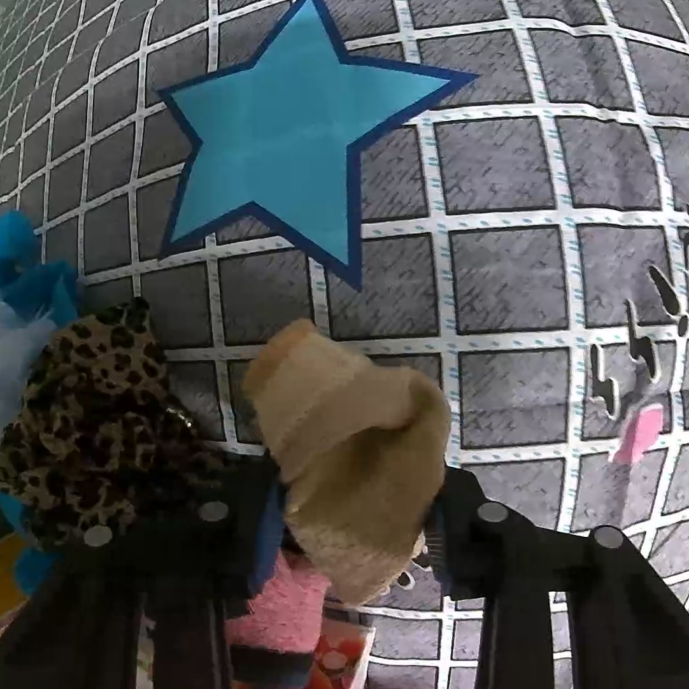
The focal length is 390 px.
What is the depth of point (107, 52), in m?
0.150
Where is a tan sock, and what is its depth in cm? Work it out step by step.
Pixel: (355, 434)
Endpoints: (281, 477), (449, 423)
Span in the image = sqrt((449 - 281)^2 + (477 - 423)^2) = 176 px
True span ≈ 4.3 cm
Distance = focal length * true span / span in the image = 390 * 4.3 / 176 = 9.5 cm
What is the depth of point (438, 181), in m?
0.120
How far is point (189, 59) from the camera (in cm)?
13.8
